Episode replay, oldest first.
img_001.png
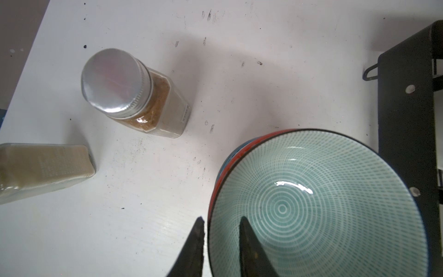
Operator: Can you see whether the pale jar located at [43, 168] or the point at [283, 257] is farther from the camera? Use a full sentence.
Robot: Between the pale jar located at [43, 168] and the point at [283, 257], the one lying at greater depth is the pale jar located at [43, 168].
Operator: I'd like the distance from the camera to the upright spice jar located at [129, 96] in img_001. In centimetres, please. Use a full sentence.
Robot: The camera depth at the upright spice jar located at [129, 96] in img_001 is 10.1cm.
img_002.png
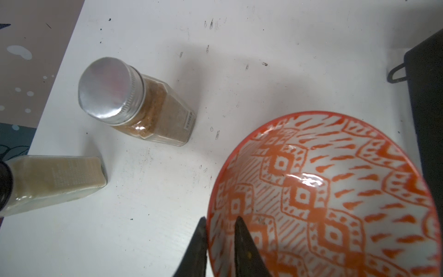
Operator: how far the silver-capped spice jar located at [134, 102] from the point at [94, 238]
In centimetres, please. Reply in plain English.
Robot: Straight-line distance, the silver-capped spice jar located at [134, 102] to the point at [94, 238]: 21.3cm.
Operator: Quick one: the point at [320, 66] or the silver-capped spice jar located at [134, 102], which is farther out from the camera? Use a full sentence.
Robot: Between the silver-capped spice jar located at [134, 102] and the point at [320, 66], the greater distance from the camera belongs to the point at [320, 66].
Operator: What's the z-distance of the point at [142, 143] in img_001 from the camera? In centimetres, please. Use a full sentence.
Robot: Seen from the camera, the point at [142, 143] in img_001 lies at a depth of 21.3cm.
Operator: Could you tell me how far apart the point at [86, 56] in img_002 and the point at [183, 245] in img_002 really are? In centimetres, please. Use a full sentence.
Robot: In the real scene, the point at [86, 56] in img_002 and the point at [183, 245] in img_002 are separated by 30.5cm, point to point.
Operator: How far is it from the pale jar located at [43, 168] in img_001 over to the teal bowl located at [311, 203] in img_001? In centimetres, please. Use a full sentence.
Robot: In the real scene, the pale jar located at [43, 168] in img_001 and the teal bowl located at [311, 203] in img_001 are separated by 24.6cm, point to point.
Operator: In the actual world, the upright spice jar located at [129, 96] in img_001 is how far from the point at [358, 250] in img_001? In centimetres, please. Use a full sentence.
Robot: The direct distance between the upright spice jar located at [129, 96] in img_001 and the point at [358, 250] in img_001 works out to 17.7cm.
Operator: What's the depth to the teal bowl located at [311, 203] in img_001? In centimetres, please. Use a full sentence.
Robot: Looking through the camera, the teal bowl located at [311, 203] in img_001 is about 12.3cm away.
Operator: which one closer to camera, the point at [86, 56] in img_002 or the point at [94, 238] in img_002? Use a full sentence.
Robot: In the comparison between the point at [86, 56] in img_002 and the point at [94, 238] in img_002, the closer to the camera is the point at [94, 238] in img_002.
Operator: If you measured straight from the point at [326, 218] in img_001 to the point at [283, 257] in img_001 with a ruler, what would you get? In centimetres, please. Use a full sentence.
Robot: distance from the point at [326, 218] in img_001 to the point at [283, 257] in img_001 is roughly 4.3cm
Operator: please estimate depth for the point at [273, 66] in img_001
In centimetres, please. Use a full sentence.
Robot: The point at [273, 66] in img_001 appears at a camera distance of 21.9cm.
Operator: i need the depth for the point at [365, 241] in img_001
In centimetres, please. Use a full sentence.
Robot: The distance between the lens and the point at [365, 241] in img_001 is 10.1cm.
